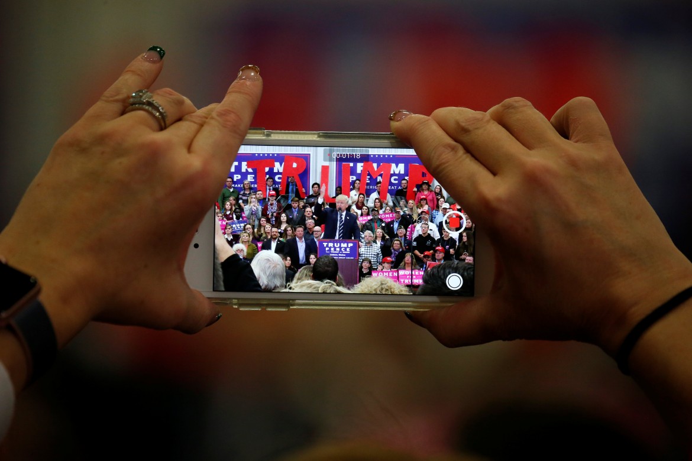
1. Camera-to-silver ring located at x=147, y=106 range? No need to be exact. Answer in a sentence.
From the look of it, the silver ring located at x=147, y=106 is 0.23m from the camera.
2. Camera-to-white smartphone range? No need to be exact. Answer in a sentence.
From the look of it, the white smartphone is 0.29m from the camera.
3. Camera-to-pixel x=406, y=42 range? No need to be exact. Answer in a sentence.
From the look of it, pixel x=406, y=42 is 0.35m from the camera.
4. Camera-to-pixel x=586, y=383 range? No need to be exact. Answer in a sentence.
From the look of it, pixel x=586, y=383 is 0.34m from the camera.
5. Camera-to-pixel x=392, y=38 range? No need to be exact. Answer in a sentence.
From the look of it, pixel x=392, y=38 is 0.35m from the camera.
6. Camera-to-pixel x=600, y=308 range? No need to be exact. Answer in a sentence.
From the look of it, pixel x=600, y=308 is 0.22m from the camera.
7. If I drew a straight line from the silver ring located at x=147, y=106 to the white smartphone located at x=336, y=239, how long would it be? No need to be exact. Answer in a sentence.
Going straight from the silver ring located at x=147, y=106 to the white smartphone located at x=336, y=239 covers 0.10m.
